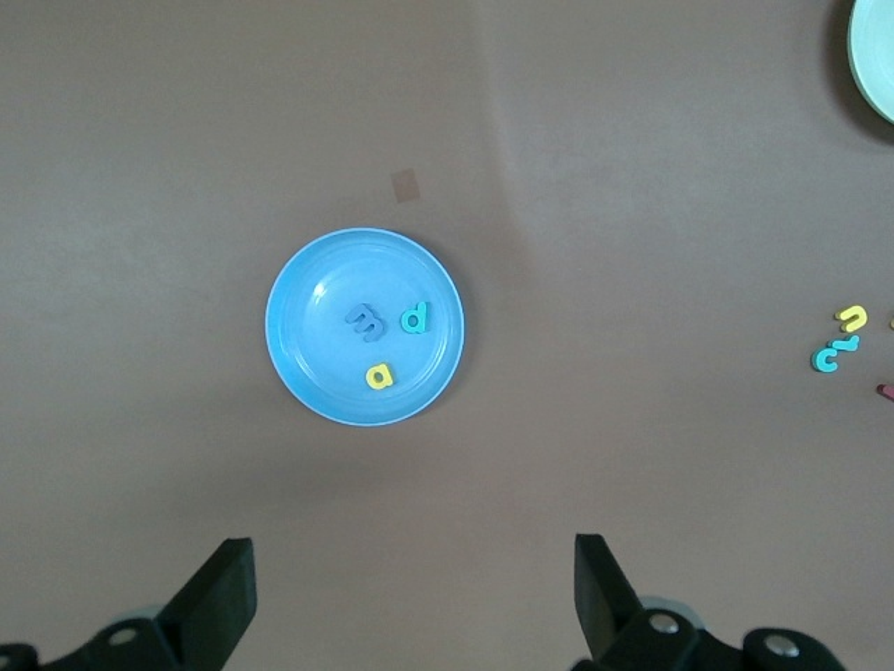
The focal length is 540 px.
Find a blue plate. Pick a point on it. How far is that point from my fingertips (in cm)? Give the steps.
Where the fingertips would meet: at (417, 546), depth ≈ 16.4 cm
Blue plate: at (310, 380), depth ≈ 56.0 cm
Forward = object depth - fingertip depth = 56.0 - 16.4 = 39.6 cm
Right of the fingertips ≈ -13.5 cm
Down from the fingertips ≈ -2.2 cm
Straight-line distance = √(forward² + right² + down²) = √(39.6² + (-13.5)² + (-2.2)²) = 41.9 cm
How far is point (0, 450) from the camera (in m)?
0.588
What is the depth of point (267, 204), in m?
0.547
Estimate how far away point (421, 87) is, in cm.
52.9
